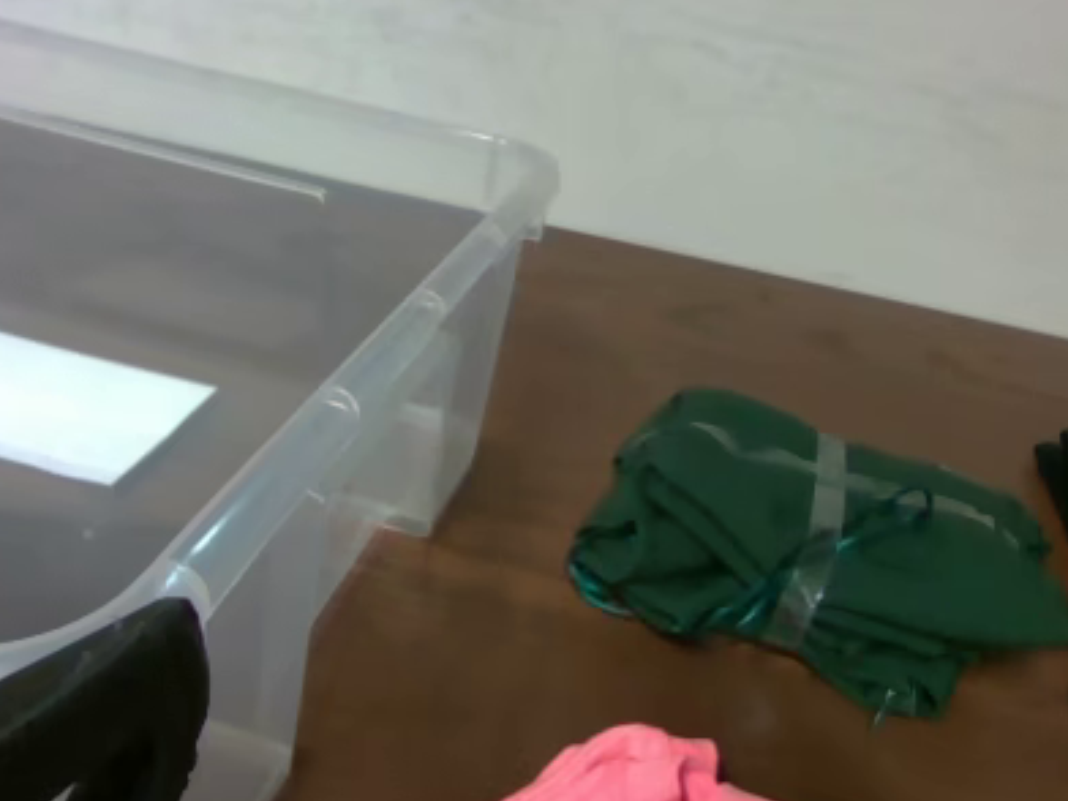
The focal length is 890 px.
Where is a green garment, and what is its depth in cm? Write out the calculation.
Location: (696, 546)
Edges: (617, 482), (1059, 645)
Size in pixels = √((1059 − 617)² + (645 − 482)²) = 471 px
Real size ≈ 16.5 cm
Distance = focal length × real size ÷ size in pixels = 890 × 16.5 ÷ 471 = 31.2 cm
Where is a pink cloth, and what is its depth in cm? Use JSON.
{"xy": [630, 791], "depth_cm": 23.2}
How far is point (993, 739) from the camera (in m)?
0.312
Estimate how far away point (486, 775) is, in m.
0.266
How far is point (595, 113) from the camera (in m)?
0.584
